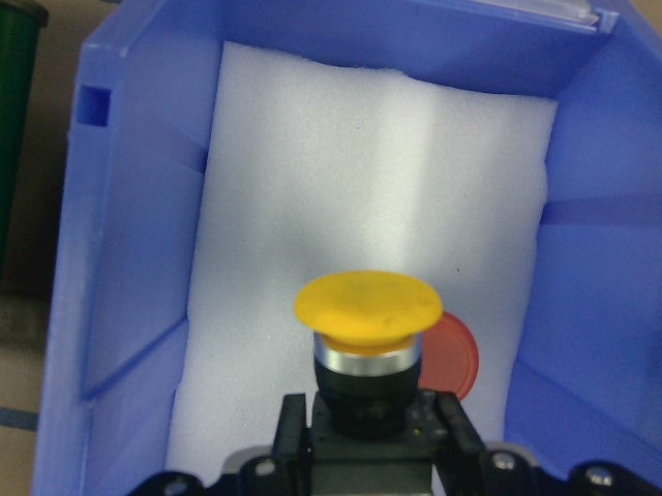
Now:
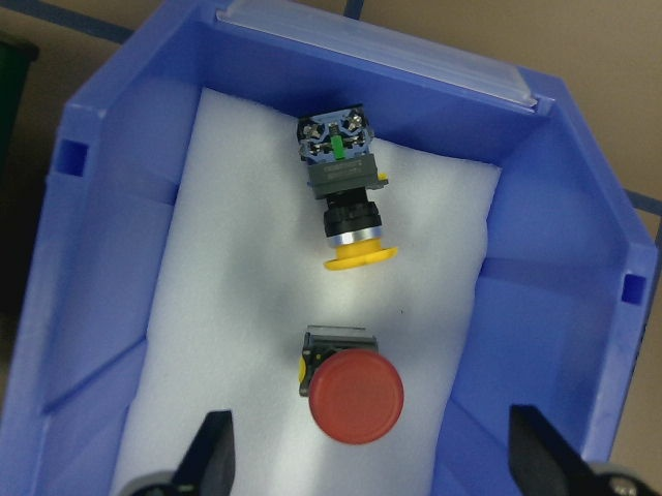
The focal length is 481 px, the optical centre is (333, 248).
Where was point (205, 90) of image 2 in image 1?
[227, 44]
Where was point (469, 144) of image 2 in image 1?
[520, 77]
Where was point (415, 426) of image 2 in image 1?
[480, 391]
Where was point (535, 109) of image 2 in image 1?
[597, 26]
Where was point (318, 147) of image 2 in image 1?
moved
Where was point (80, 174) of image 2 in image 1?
[104, 123]
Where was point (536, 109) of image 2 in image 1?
[598, 26]
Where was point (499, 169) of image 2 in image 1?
[555, 103]
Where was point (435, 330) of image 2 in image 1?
[496, 287]
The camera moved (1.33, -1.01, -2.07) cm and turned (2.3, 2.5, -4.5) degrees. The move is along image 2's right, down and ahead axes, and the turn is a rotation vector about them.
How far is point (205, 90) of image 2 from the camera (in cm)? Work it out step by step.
Same point in image 1: (227, 44)
Lens distortion: small
Corrected for the turn = (227, 44) rotated by (-2.3, -2.5, 4.5) degrees = (222, 56)
Parallax in y = 56 - 90 = -34 px
Pixels from centre = 56 - 248 = -192 px
Depth = (focal length · move down - pixels from centre · move ahead) / parallax = (481 · (-1.01) - (-192) · (-2.07)) / (-34) = (-485.81 - 397.44) / (-34) = -883.25 / (-34) = 26.0 cm
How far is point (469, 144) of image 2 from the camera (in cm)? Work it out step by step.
Same point in image 1: (520, 77)
Lens distortion: small
Corrected for the turn = (520, 77) rotated by (-2.3, -2.5, 4.5) degrees = (506, 115)
Parallax in x = 506 - 469 = 37 px
Pixels from centre = 506 - 333 = 173 px
Depth = (focal length · move right - pixels from centre · move ahead) / parallax = (481 · 1.33 - 173 · (-2.07)) / 37 = (639.73 - (-358.11)) / 37 = 997.84 / 37 = 27.0 cm
